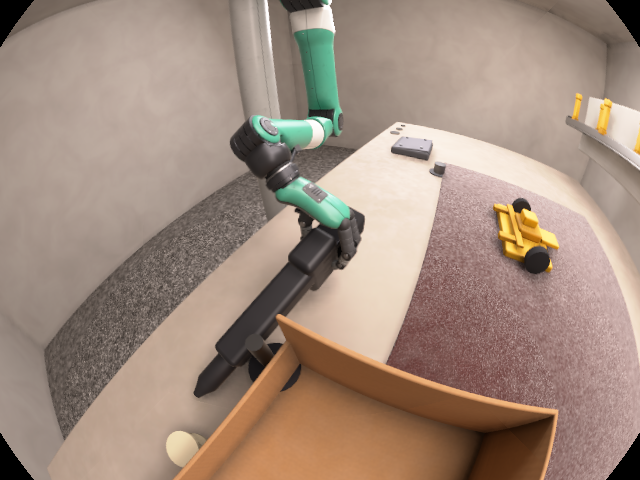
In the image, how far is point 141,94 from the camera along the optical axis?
1311 millimetres

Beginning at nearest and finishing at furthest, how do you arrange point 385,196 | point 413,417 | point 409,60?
1. point 413,417
2. point 385,196
3. point 409,60

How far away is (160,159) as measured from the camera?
178.4 cm

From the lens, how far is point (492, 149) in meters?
1.339

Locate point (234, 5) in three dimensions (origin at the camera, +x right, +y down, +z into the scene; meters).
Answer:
(-0.245, -0.672, 0.356)

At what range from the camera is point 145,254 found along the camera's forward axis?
69.10 inches

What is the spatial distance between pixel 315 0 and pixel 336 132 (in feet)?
1.306

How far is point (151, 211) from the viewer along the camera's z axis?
1873mm

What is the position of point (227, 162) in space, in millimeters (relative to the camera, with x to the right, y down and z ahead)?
(-1175, -985, 2580)

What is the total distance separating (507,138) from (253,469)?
11.408 ft

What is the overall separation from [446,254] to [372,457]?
0.519m

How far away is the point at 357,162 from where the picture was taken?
42.19 inches

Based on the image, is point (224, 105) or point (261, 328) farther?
point (224, 105)

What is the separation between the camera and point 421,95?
90.09 inches

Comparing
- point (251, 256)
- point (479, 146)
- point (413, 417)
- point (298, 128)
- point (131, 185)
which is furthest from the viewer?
point (131, 185)

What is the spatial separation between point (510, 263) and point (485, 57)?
2.806 meters

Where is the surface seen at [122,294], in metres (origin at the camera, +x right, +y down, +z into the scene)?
(-1.712, 0.472, 1.379)

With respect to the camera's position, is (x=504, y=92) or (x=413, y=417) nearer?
(x=413, y=417)

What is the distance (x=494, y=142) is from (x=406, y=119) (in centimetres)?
125.2

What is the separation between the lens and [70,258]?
112.8 cm

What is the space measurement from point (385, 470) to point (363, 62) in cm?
354.6

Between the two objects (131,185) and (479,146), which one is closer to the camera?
(479,146)

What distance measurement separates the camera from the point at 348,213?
1.271ft
